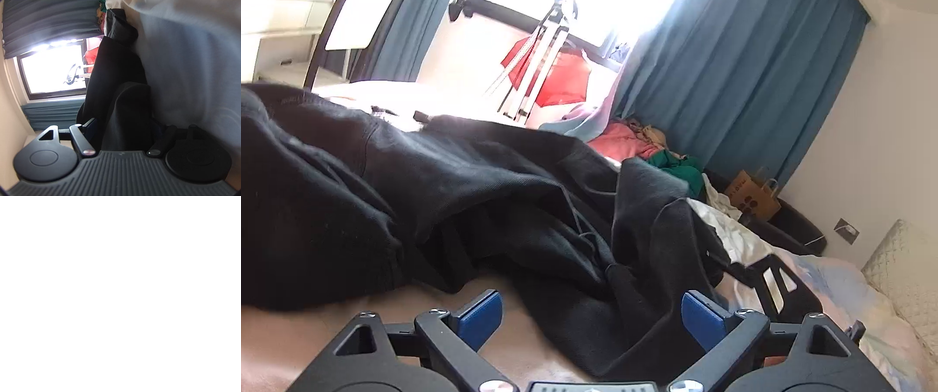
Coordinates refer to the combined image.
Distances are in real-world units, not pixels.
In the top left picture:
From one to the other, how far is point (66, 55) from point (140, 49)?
179.5cm

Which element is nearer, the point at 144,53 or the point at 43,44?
the point at 144,53

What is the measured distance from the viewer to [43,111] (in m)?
1.772

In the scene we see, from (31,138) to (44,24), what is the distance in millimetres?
2128

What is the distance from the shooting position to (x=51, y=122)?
193.9 cm

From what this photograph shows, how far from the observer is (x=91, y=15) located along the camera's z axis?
1.199m

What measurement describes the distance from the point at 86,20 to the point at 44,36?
637mm

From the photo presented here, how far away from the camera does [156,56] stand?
148 mm

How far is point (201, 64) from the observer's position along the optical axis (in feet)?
0.236

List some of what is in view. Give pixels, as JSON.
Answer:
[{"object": "black garment", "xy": [129, 108]}]

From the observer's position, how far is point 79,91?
1.954 metres

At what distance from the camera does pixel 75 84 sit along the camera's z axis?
1899 mm

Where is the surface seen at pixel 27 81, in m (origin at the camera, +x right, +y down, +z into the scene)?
(-1.905, -0.244, 1.644)

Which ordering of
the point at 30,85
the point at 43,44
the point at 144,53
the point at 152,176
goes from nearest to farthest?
the point at 152,176, the point at 144,53, the point at 43,44, the point at 30,85

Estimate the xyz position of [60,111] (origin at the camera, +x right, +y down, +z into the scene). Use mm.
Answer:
(-1161, 335, 1849)

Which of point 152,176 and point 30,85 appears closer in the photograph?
point 152,176

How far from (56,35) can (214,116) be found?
1.635 m

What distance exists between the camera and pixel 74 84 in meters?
1.893
